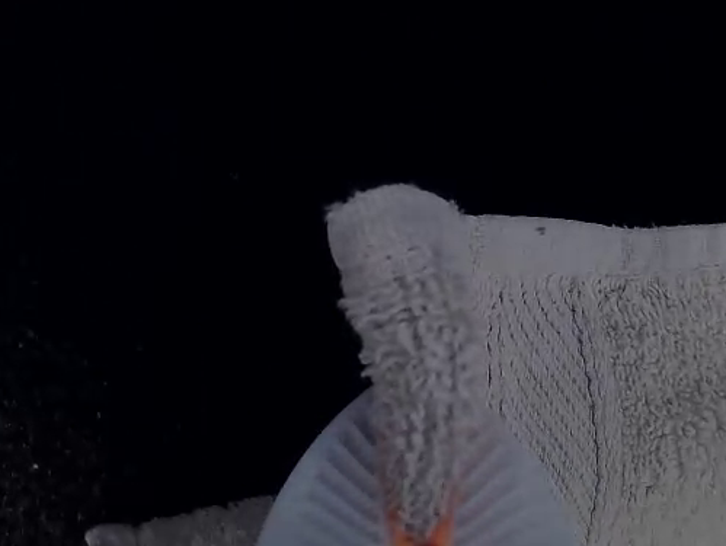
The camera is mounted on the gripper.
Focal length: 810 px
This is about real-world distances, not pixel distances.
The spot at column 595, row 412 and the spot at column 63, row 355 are one hundred thirty-one millimetres apart.
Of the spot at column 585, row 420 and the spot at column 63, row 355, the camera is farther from the spot at column 63, row 355.
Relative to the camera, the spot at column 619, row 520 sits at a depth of one hundred fifty-three millimetres.
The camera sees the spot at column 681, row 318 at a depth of one hundred fifty-eight millimetres.
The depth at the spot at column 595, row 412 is one hundred fifty-five millimetres.
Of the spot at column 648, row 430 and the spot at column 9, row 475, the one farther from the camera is the spot at column 9, row 475.
